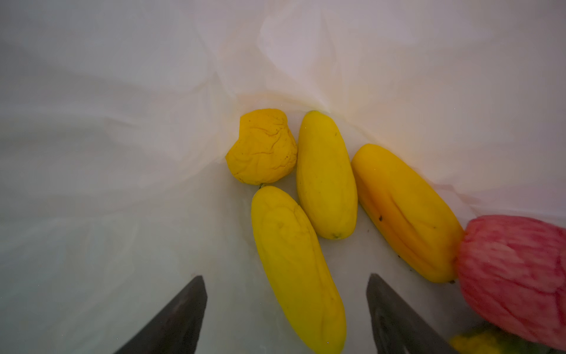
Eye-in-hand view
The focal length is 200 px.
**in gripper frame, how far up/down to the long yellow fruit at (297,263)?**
down 2.8 centimetres

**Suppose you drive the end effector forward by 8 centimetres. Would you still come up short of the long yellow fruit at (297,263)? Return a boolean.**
false

